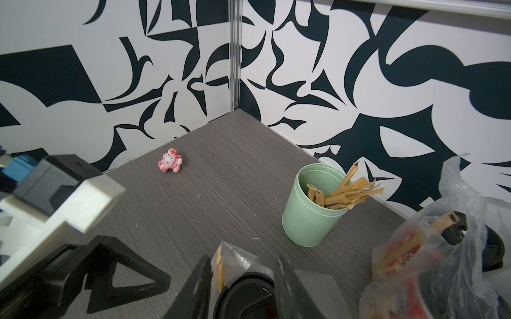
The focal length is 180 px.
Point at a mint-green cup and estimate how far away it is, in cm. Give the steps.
Position in the image: (309, 221)
Endpoints: (303, 246), (331, 166)
Size in pixels = √((331 − 303)² + (246 − 166)²) = 85 px
True size ≈ 17.7 cm
Distance from the camera = focal length × true size / size in pixels = 180 × 17.7 / 85 = 37.5 cm
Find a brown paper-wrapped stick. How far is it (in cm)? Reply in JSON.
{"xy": [338, 200], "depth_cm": 26.5}
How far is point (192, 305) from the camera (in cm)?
6.2
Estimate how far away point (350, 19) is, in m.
0.410
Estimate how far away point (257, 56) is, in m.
0.640
